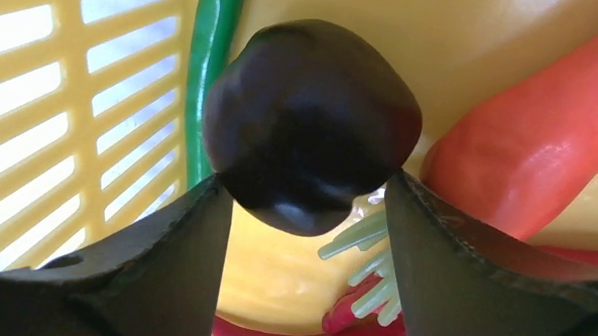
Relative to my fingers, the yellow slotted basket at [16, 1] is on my left.
